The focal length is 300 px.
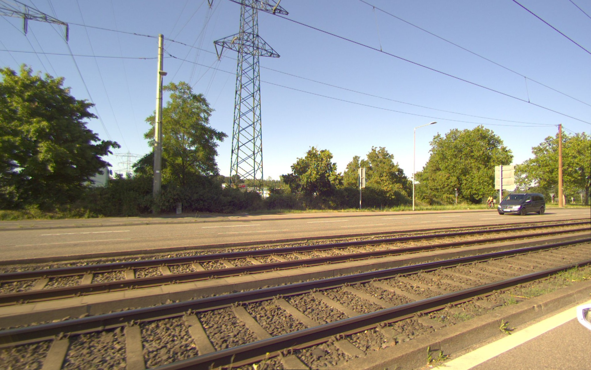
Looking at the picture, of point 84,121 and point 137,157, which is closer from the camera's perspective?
point 84,121

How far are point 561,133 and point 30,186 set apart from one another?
7386 cm

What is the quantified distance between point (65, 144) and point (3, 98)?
318 cm

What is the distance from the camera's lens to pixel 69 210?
17.1 metres

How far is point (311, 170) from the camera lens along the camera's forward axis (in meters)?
26.3

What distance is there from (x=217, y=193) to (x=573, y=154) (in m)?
63.3

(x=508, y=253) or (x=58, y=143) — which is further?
(x=58, y=143)

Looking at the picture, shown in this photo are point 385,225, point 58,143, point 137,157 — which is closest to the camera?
point 385,225

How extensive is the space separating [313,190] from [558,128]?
173 ft

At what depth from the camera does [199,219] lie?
57.9 feet

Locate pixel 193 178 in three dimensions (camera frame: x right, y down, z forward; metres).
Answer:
(-7.78, -0.63, 22.66)

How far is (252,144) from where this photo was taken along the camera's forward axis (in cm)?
5513

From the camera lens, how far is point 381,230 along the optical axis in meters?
11.4

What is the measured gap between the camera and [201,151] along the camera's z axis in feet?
69.2

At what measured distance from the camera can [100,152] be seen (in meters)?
18.1

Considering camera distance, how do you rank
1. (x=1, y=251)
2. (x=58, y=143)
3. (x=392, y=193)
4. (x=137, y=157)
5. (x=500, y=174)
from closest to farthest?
(x=1, y=251), (x=58, y=143), (x=137, y=157), (x=392, y=193), (x=500, y=174)

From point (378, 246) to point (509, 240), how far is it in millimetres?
4300

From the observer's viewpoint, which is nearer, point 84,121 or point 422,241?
point 422,241

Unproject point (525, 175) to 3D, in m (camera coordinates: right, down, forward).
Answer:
(41.82, -2.13, 55.60)

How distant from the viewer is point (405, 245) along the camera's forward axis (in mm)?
8525

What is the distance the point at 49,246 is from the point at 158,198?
11310mm

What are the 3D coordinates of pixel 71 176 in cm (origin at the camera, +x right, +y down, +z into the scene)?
(-1346, -61, 1806)

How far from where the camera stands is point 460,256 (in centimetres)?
708
